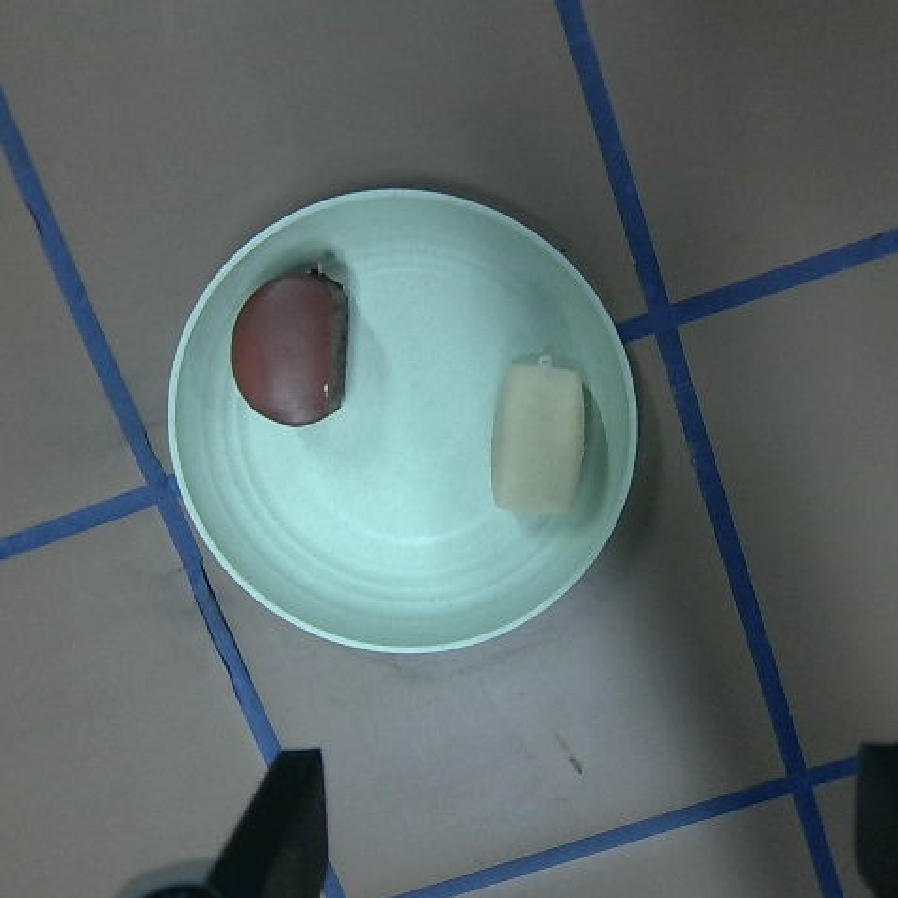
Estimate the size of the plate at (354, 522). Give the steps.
Real size ~ 19.9 cm
Edge pixels: (168, 420), (635, 420)
Size in the image = 635 - 168 = 467 px
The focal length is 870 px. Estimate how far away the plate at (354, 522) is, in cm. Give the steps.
Depth = focal length * real size / size in the image = 870 * 19.9 / 467 = 37.1 cm
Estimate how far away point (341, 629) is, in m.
0.393
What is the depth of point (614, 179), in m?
0.376
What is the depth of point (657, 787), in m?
0.434
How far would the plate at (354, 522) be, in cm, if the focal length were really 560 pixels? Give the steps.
Depth = focal length * real size / size in the image = 560 * 19.9 / 467 = 23.9 cm
